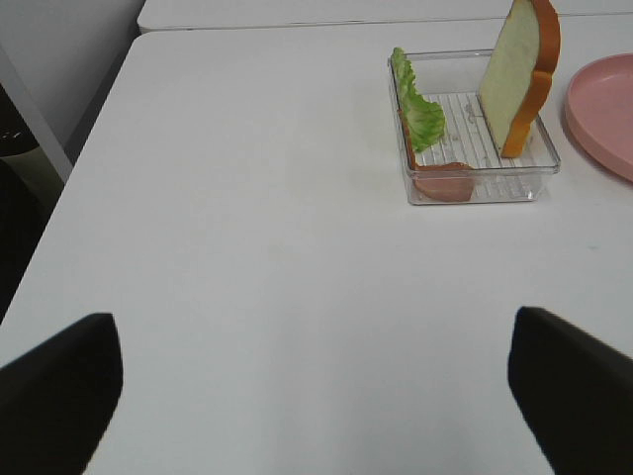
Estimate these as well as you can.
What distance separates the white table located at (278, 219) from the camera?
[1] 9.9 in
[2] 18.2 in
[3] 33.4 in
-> [2] 18.2 in
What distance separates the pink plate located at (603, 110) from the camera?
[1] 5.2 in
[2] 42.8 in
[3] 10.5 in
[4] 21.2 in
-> [4] 21.2 in
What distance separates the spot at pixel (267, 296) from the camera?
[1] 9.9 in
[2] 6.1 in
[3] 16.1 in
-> [3] 16.1 in
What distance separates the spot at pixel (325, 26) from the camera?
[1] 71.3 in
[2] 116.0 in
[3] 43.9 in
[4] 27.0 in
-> [4] 27.0 in
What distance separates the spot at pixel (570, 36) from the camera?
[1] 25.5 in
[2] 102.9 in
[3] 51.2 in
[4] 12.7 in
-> [1] 25.5 in
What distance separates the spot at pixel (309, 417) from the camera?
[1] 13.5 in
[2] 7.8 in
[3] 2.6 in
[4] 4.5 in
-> [1] 13.5 in
